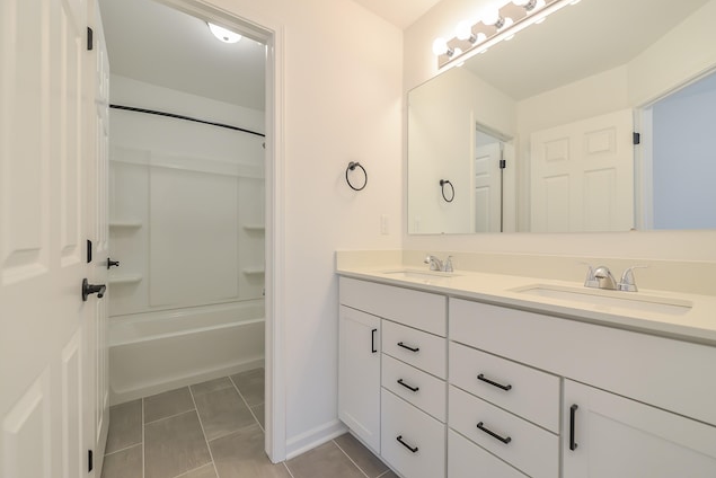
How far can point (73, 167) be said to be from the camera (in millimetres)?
799

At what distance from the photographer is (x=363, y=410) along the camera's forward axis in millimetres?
1378

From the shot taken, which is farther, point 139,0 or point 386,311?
point 139,0

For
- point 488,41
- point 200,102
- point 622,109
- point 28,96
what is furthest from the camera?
point 200,102

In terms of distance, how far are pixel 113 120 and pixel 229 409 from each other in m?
2.45

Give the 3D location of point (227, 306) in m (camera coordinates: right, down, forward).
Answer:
(-1.32, 0.68, 2.89)

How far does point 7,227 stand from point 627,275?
61.9 inches

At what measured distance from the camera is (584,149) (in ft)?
3.88

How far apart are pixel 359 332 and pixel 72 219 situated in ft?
3.71

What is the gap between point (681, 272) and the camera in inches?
36.9

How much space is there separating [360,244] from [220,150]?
6.65 feet

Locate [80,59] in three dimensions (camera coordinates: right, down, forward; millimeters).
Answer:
(-858, -556, 886)

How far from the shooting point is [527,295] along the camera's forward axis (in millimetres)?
851

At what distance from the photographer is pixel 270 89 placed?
4.56 feet

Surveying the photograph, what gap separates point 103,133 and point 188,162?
4.69 feet

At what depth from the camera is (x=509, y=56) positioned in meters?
1.44

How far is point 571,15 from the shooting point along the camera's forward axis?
1220 millimetres

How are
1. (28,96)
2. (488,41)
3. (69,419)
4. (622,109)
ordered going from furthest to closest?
(488,41) → (622,109) → (69,419) → (28,96)

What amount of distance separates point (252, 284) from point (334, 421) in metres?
1.86

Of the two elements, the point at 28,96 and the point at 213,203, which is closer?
the point at 28,96

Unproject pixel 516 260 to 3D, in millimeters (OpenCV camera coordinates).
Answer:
(751, 104, 1353)

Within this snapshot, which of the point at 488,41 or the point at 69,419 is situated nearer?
the point at 69,419

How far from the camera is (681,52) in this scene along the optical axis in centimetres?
97
